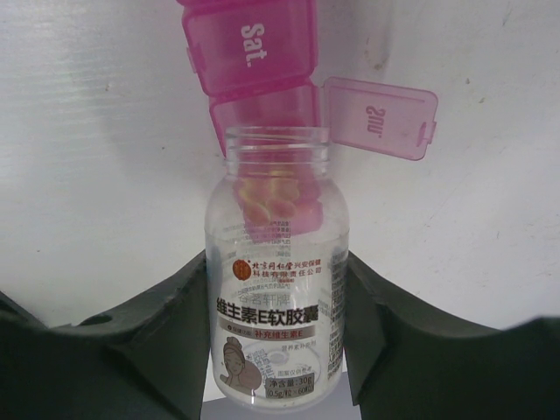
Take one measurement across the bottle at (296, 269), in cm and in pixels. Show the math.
Physical size ~ 4.6 cm
Endpoints: (207, 269), (345, 269)
Size in pixels = 345 - 207 = 138 px
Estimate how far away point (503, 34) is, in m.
0.141
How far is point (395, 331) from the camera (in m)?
0.070
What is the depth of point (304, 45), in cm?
10.8
